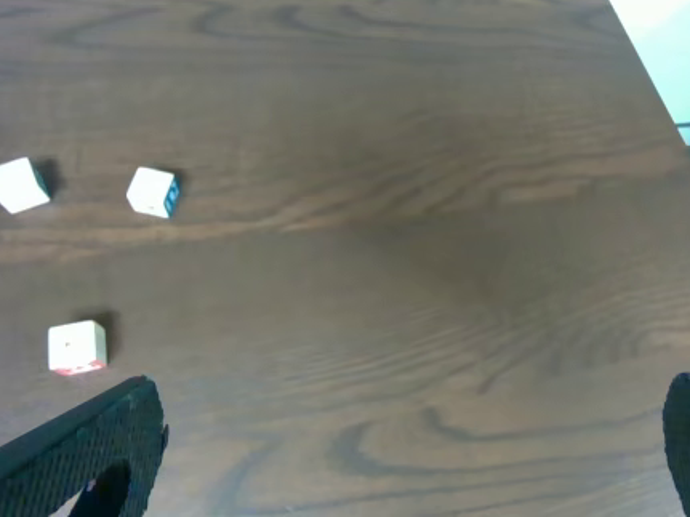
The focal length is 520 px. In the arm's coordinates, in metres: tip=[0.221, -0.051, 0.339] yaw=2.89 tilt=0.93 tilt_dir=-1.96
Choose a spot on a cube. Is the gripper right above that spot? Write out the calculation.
Cube: pixel (151, 194)
Where the gripper would land: (318, 480)
Error right in the image ≈ -0.161 m
Error up in the image ≈ 0.215 m
Image right, in the arm's axes = (cos(yaw), sin(yaw)) = (cos(2.89), sin(2.89)) = (-0.969, 0.249)
Image up, in the arm's axes = (-sin(yaw), cos(yaw)) = (-0.249, -0.969)
Move = error right × image right + error up × image up = -0.161 × (-0.969, 0.249) + 0.215 × (-0.249, -0.969) = (0.102, -0.248) m
Target = tip + move = (0.221, -0.051) + (0.102, -0.248) = (0.323, -0.299) m
Length of the move = √(0.102² + (-0.248)²) = 0.268 m
Lined up (within 0.02 m)? 0.268 ≥ 0.02, so no
